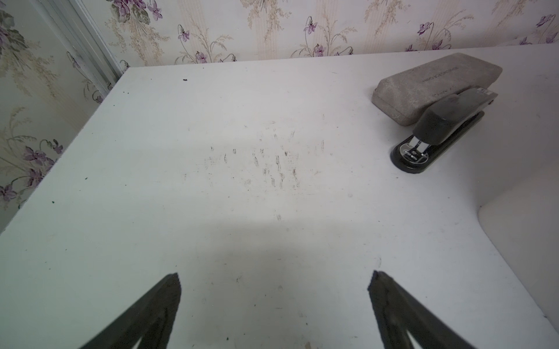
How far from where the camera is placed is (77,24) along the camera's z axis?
0.320 metres

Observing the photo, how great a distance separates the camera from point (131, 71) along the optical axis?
0.371 meters

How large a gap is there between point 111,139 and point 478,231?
425 millimetres

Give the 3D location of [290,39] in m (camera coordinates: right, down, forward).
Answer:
(0.027, -0.239, 0.374)

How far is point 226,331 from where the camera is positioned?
14.1cm

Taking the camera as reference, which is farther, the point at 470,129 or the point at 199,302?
the point at 470,129

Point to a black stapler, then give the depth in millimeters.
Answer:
[438, 130], 176 millimeters

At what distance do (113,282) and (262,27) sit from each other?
1.323 feet

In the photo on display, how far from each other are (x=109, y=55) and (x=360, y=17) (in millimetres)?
473

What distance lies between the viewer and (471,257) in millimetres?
163

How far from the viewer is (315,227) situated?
0.599ft

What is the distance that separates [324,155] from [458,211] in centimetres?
13.6

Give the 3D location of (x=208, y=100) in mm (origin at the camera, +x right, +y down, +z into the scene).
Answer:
(-105, -105, 306)

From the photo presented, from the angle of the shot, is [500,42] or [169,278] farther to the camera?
[500,42]

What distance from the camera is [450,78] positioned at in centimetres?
25.3

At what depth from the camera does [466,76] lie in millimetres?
255

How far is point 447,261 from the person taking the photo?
16.2cm

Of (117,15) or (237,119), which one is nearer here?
(237,119)
